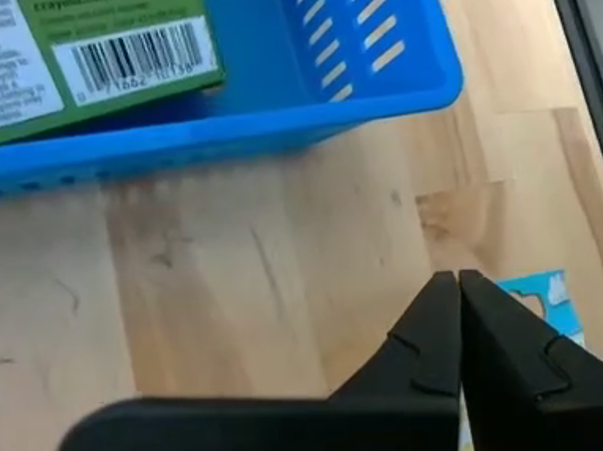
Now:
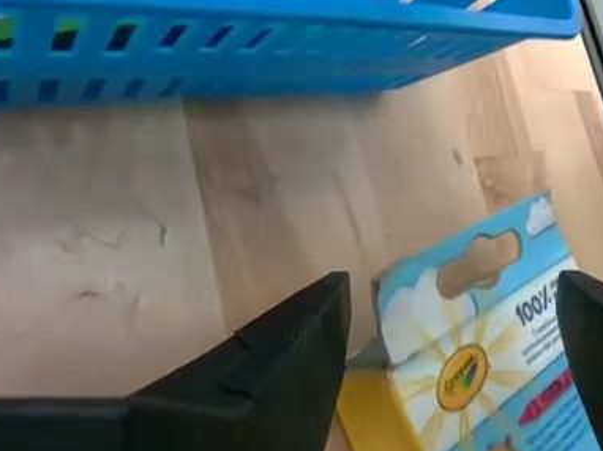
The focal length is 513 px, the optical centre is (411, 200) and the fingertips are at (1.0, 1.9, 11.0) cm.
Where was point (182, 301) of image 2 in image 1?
[92, 362]
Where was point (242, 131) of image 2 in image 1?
[158, 198]
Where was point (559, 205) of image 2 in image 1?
[520, 239]
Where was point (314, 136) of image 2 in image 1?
[234, 194]
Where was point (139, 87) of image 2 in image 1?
[36, 185]
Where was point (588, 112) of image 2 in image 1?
[567, 130]
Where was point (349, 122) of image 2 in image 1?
[273, 175]
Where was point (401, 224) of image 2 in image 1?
[324, 273]
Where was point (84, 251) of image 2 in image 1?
[2, 323]
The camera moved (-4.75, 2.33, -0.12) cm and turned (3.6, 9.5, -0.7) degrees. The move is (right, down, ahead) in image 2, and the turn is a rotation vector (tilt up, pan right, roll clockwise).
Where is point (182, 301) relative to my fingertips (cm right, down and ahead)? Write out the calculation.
In image 1: (92, 362)
Lens distortion: small
Corrected for the turn = (92, 362) rotated by (-3.6, -9.5, 0.7) degrees = (-54, 418)
Disparity in x = -54 - 182 = -236 px
Pixels from centre = -54 - 411 = -465 px
Depth = (focal length * move right - pixels from centre * move ahead) / disparity = (513 * (-4.75) - (-465) * (-0.12)) / (-236) = (-2436.75 - 55.8) / (-236) = -2492.55 / (-236) = 10.6 cm
Right of the camera = (x - centre x) * depth / focal length = (182 - 411) * 10.6 / 513 = -4.7 cm
Down from the camera = (y - centre y) * depth / focal length = (301 - 200) * 10.6 / 513 = 2.1 cm
Offset = (right, down, depth) - fingertips = (-4.7, 2.1, 10.6) - (1.0, 1.9, 11.0) = (-5.7, 0.2, -0.4) cm
If I closed now, would that point be between the fingertips? no
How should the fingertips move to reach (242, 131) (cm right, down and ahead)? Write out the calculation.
In image 1: (158, 198)
Lens distortion: small
Corrected for the turn = (158, 198) rotated by (-3.6, -9.5, 0.7) degrees = (41, 228)
Disparity in x = 41 - 242 = -201 px
Pixels from centre = 41 - 411 = -370 px
Depth = (focal length * move right - pixels from centre * move ahead) / disparity = (513 * (-4.75) - (-370) * (-0.12)) / (-201) = (-2436.75 - 44.4) / (-201) = -2481.15 / (-201) = 12.3 cm
Right of the camera = (x - centre x) * depth / focal length = (242 - 411) * 12.3 / 513 = -4.1 cm
Down from the camera = (y - centre y) * depth / focal length = (131 - 200) * 12.3 / 513 = -1.7 cm
Offset = (right, down, depth) - fingertips = (-4.1, -1.7, 12.3) - (1.0, 1.9, 11.0) = (-5.1, -3.6, 1.3) cm
If I closed now, would that point be between the fingertips? no
